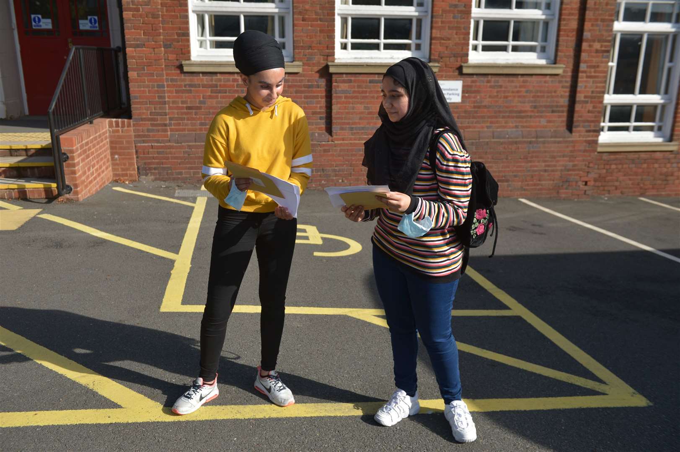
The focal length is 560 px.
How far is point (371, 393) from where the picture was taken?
3.42 m

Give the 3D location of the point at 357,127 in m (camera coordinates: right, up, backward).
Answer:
(0.27, 1.57, -8.86)

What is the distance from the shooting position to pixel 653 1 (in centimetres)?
948

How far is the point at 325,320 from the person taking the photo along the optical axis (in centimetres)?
443

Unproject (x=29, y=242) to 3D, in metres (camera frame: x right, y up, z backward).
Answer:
(-3.23, -0.18, -5.79)

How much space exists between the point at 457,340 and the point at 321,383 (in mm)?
1221

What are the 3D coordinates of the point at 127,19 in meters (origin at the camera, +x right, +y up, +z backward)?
(-3.05, 2.96, -7.98)

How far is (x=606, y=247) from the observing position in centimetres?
692

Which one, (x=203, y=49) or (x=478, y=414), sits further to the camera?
(x=203, y=49)

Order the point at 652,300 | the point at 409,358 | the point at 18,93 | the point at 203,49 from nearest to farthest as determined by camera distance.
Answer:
the point at 409,358 < the point at 652,300 < the point at 203,49 < the point at 18,93

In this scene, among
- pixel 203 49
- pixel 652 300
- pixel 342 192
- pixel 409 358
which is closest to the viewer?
pixel 342 192

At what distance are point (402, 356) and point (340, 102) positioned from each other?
246 inches

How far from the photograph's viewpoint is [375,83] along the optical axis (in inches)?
344

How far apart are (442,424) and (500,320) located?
170 cm

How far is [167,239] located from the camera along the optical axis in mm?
6211

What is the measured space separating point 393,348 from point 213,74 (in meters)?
6.48

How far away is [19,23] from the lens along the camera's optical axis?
33.1 feet

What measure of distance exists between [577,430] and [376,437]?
3.73 ft

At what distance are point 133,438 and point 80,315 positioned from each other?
1699 millimetres

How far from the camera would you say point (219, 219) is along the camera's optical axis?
3008mm

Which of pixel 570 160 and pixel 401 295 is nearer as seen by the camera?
pixel 401 295

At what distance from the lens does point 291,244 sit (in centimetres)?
309
